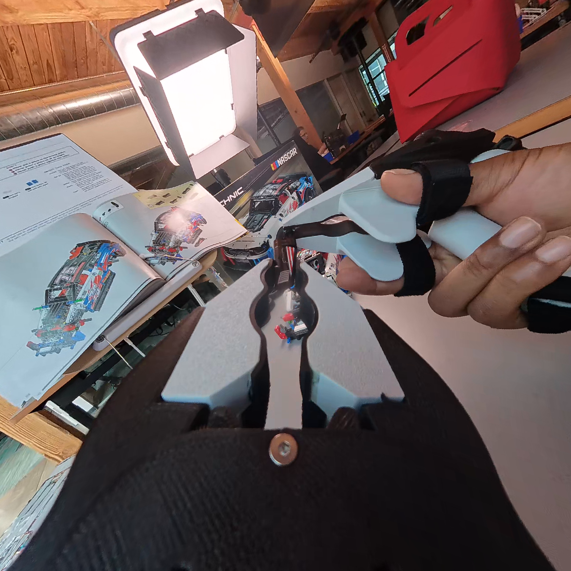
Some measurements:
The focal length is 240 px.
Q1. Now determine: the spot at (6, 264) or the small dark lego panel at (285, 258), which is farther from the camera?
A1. The spot at (6, 264)

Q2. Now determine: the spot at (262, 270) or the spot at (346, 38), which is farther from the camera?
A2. The spot at (346, 38)

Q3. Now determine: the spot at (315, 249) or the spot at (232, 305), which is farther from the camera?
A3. The spot at (315, 249)

